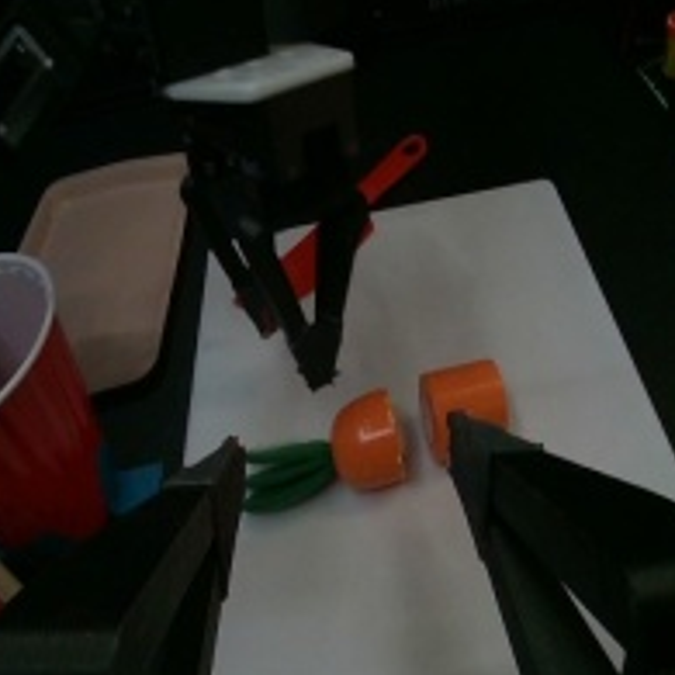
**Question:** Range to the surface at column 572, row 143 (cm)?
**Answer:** Maybe 44.8 cm.

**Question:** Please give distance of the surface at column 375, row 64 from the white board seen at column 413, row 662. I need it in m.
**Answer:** That's roughly 0.454 m.

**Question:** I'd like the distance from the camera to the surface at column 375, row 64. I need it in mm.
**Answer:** The camera is 564 mm from the surface at column 375, row 64.

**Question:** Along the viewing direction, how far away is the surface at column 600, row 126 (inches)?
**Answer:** It's about 18.0 in away.

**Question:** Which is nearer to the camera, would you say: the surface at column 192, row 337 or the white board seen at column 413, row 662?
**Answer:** The white board seen at column 413, row 662 sits closer.

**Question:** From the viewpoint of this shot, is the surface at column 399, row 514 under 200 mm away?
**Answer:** no

